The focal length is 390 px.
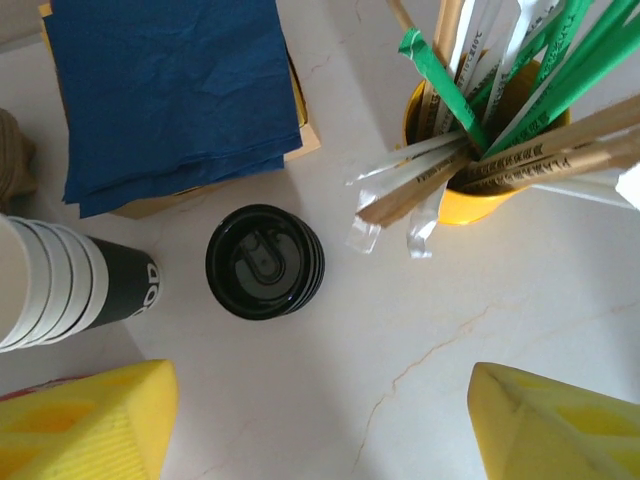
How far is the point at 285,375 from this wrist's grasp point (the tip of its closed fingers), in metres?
0.277

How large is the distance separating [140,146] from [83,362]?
22.9 centimetres

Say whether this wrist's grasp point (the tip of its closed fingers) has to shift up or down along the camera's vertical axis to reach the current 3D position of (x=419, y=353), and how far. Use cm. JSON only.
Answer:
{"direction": "down", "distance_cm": 6.3}

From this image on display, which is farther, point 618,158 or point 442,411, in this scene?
point 442,411

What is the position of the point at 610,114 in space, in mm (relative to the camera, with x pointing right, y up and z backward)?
(121, 52, -161)

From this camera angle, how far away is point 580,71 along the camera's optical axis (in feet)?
0.655

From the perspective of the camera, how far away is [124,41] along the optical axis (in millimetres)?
342

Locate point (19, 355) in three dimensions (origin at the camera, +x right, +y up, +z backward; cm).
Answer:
(-31.3, -12.1, -40.8)

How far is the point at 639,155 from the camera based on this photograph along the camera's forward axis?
0.149m

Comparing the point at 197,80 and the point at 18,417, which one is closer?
the point at 18,417

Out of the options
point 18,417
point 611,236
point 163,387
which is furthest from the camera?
point 611,236

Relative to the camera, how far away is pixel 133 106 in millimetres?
336

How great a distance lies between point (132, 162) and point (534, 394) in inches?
13.19

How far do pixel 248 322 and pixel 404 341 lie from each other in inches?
5.60

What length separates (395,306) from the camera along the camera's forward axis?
342mm

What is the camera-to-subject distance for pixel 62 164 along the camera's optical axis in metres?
0.422

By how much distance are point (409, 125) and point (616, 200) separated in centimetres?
12.4

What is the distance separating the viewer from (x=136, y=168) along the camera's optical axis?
32.6 cm

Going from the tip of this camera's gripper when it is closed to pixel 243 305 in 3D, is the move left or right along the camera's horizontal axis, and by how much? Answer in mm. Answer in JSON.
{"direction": "left", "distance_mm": 59}

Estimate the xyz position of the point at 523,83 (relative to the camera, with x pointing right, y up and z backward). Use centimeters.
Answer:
(13.2, 10.1, -25.0)

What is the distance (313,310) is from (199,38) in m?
0.254

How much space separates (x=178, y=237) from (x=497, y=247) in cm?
29.5

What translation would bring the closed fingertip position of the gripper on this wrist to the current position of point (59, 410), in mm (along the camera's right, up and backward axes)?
(-49, 2, 22)

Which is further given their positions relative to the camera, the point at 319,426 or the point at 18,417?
the point at 319,426

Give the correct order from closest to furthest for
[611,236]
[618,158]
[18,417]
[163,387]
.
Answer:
[18,417] → [163,387] → [618,158] → [611,236]

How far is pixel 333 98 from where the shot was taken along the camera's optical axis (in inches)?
14.66

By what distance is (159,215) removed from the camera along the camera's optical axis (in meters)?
0.394
